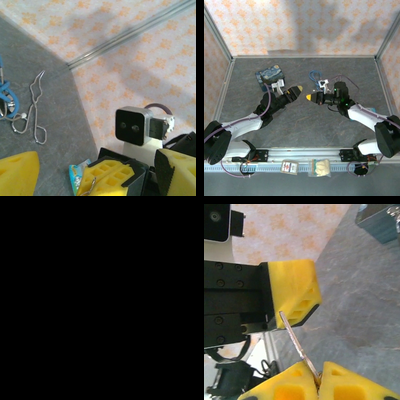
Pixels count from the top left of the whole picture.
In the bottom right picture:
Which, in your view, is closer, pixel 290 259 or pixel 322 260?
pixel 322 260

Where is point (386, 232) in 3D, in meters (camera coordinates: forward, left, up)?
(0.363, -0.157, 0.129)

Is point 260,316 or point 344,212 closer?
point 260,316

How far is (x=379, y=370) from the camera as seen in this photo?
11.19 inches

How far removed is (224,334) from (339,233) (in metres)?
0.523

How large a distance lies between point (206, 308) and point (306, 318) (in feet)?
0.249

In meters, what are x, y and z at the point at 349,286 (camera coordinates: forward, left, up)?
(0.438, -0.103, 0.033)

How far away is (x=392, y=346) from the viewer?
282 mm

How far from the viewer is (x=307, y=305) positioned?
0.490 ft

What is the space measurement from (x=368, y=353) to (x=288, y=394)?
0.268m

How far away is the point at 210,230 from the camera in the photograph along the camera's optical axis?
174 mm

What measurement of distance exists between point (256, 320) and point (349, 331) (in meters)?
0.229

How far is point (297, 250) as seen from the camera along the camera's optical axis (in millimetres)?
709

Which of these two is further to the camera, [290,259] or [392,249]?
[290,259]

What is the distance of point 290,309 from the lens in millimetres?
149

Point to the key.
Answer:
(298,344)

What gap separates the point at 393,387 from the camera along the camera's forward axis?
25.4 cm

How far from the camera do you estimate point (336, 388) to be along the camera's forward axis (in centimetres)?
7.0
